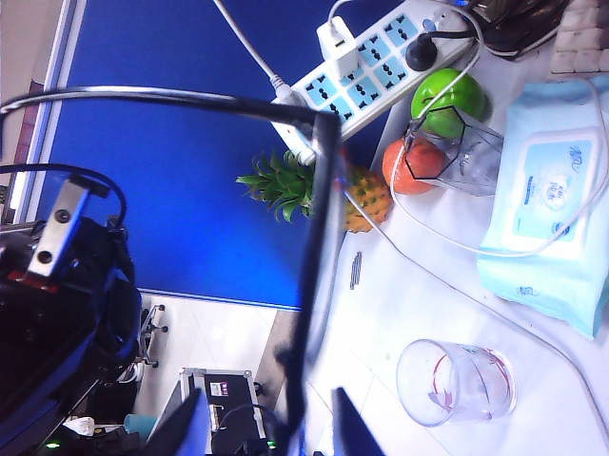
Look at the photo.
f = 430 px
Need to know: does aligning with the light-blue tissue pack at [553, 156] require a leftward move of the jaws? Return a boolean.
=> false
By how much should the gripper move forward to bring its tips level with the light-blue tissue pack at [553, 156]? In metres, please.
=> Approx. 0.316 m.
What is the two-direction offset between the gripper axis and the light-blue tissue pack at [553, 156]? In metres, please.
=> 0.225 m to the right / 0.072 m down.
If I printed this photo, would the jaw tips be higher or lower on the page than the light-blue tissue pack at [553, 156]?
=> Lower.
